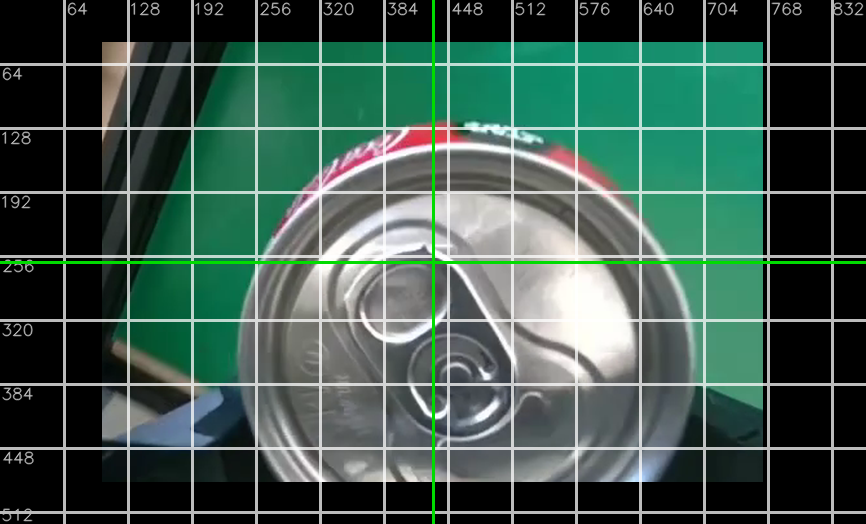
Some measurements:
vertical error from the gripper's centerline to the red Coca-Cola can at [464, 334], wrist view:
Up 1.1 inches.
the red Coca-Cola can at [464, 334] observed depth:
2.4 inches.
